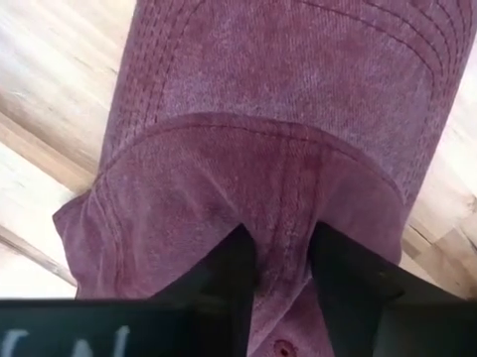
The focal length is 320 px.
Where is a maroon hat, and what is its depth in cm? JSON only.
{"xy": [284, 97], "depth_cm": 10.4}
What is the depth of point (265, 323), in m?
0.095
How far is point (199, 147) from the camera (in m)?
0.105
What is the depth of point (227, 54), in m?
0.107
